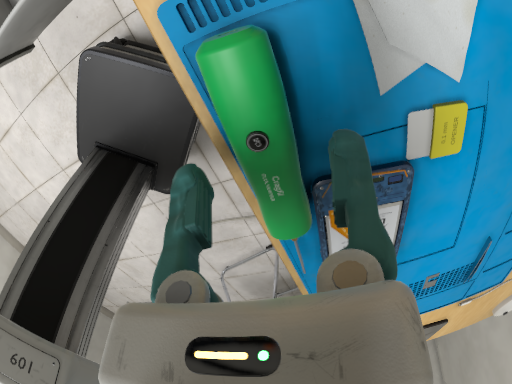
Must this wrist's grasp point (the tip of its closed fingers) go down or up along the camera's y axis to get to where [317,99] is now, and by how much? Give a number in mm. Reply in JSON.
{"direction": "up", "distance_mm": 37}

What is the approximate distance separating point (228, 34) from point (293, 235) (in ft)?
0.392

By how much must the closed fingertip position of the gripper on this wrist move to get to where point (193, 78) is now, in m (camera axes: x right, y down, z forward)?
(-0.038, -0.047, 0.002)

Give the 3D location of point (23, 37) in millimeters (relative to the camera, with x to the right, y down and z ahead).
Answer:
(-283, -188, 184)

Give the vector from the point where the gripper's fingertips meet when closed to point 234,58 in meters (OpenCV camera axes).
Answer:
(-0.013, -0.038, -0.034)

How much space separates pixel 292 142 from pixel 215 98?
0.139ft

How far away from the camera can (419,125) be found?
134mm

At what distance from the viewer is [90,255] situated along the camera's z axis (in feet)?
1.666

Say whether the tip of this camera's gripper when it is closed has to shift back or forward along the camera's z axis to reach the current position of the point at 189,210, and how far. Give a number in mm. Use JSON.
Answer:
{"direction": "back", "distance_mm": 21}

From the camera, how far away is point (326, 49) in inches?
4.41

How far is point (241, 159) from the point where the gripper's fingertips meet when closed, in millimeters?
13

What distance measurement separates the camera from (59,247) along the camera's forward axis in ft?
1.570

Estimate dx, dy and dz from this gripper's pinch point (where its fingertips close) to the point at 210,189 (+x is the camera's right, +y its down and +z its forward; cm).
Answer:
(-2.8, 1.1, 0.3)

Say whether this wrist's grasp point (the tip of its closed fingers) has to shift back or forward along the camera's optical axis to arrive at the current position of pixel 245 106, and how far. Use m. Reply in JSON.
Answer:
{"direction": "back", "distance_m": 0.020}

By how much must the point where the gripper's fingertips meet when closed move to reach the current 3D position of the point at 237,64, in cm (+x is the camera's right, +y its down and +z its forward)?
(-1.2, -3.6, -3.2)

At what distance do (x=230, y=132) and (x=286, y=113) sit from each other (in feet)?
0.087

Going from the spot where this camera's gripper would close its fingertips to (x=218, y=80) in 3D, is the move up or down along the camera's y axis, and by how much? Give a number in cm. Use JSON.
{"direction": "up", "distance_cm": 3.2}

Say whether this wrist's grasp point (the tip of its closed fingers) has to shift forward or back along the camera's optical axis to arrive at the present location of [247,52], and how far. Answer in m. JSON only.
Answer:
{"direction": "back", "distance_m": 0.035}

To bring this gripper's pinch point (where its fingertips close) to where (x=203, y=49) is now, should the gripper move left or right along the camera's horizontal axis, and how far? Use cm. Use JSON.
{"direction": "left", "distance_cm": 2.6}

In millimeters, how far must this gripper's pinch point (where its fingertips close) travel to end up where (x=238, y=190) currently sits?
1075
